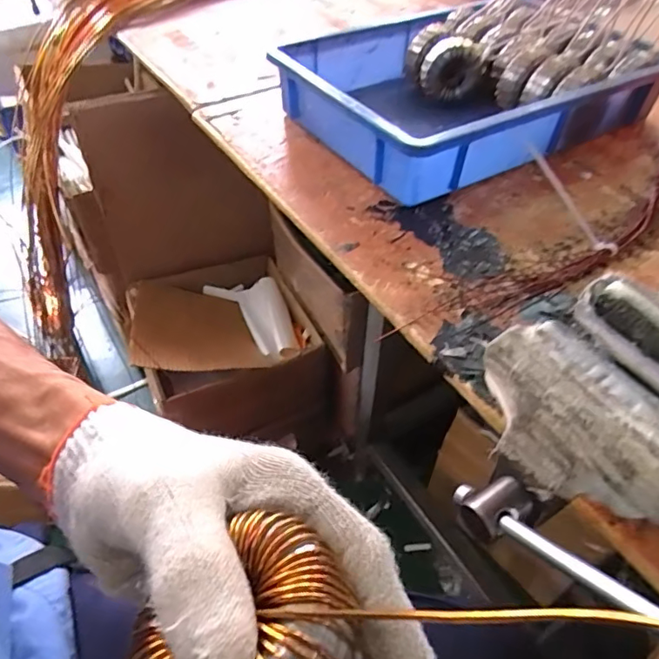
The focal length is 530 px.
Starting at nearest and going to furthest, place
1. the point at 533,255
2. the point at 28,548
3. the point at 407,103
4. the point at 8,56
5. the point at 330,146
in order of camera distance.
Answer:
1. the point at 28,548
2. the point at 533,255
3. the point at 330,146
4. the point at 407,103
5. the point at 8,56

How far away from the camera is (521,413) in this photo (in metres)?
0.255

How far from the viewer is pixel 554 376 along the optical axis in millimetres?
251

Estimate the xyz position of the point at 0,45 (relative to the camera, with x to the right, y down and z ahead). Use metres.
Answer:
(-0.939, -0.809, 1.490)

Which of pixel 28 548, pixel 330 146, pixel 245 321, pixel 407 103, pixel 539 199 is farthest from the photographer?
pixel 245 321

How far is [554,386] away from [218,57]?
31.79 inches

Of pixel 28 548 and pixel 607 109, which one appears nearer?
pixel 28 548

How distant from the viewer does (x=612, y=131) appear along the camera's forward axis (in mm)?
637

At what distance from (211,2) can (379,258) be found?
82.4 centimetres

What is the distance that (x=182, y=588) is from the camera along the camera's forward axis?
16.2 cm

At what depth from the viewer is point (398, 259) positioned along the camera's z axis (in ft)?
1.639

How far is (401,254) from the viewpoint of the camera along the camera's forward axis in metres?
0.503

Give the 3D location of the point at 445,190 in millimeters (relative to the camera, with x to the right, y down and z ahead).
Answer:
(121, -146, 555)

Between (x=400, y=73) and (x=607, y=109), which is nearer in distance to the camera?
(x=607, y=109)

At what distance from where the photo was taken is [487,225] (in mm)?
525

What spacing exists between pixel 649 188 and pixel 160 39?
74.3cm

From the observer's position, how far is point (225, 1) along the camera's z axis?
100.7 centimetres

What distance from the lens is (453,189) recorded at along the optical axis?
55.8 centimetres

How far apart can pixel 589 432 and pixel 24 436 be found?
26.3cm

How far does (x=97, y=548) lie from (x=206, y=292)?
97.1 cm

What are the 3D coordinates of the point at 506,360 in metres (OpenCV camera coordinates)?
(0.088, 0.015, 0.265)

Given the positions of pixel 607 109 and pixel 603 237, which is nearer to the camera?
pixel 603 237

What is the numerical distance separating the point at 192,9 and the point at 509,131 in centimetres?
77.3
